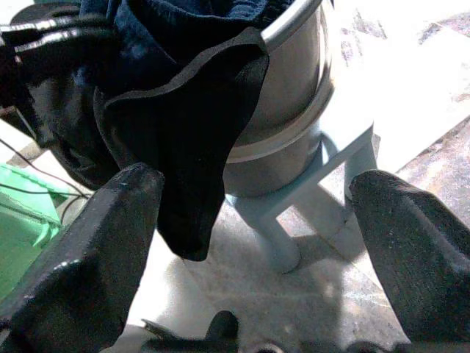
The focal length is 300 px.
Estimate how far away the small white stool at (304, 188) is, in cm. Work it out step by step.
Actual size ≈ 27.5 cm
Opposite edges: (258, 233), (372, 125)
Size in the image = √((372 - 258)² + (233 - 125)²) = 157 px
Depth = focal length · actual size / size in the image = 300 · 27.5 / 157 = 52.5 cm
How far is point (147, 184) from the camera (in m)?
0.089
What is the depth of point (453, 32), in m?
0.824
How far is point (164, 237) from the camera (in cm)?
29.3
